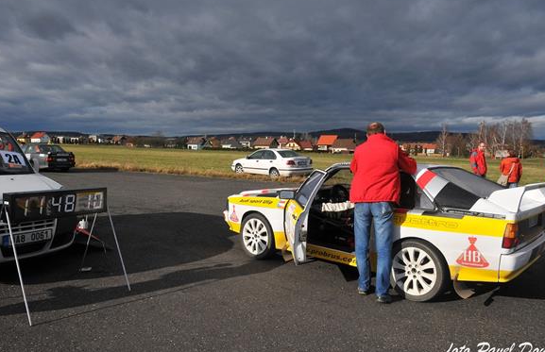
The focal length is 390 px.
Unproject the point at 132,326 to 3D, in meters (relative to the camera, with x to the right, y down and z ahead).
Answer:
(-1.23, 1.33, 3.47)

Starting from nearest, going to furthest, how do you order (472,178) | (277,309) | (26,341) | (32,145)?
(26,341) < (277,309) < (472,178) < (32,145)

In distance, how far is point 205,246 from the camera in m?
6.32

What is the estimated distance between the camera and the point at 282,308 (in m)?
3.93

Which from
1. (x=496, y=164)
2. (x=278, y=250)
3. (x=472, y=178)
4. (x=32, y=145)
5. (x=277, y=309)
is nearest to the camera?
(x=277, y=309)

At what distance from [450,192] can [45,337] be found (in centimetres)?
407

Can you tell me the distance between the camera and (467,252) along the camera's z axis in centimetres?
383

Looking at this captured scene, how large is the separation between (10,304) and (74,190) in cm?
126

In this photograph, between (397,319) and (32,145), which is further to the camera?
(32,145)

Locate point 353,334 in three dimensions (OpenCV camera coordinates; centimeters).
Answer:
(70, 136, 338)

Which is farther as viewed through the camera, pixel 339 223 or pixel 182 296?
pixel 339 223

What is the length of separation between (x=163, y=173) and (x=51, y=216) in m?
17.6

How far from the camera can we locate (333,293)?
4329 mm

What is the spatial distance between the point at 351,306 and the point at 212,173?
16509 millimetres

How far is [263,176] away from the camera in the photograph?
19376mm

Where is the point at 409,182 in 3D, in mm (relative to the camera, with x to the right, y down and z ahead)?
(1529, 74, 4383)

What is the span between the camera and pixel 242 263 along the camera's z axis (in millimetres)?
5458

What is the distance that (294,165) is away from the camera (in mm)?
18782

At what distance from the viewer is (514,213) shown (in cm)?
373

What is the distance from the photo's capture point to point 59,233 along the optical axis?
478 centimetres

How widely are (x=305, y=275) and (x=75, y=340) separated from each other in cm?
269

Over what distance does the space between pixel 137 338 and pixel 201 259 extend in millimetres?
2326

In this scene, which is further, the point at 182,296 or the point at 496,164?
the point at 496,164
